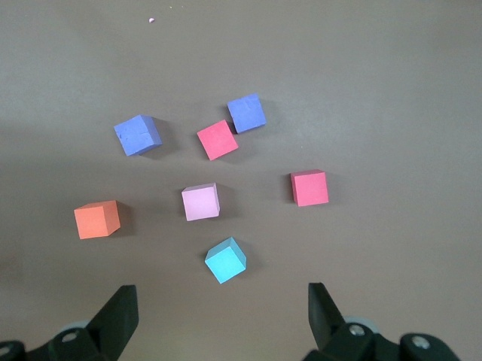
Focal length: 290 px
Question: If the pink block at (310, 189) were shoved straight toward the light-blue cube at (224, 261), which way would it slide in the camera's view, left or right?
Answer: left

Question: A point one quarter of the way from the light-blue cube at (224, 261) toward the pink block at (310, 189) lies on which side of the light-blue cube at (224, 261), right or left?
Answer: right

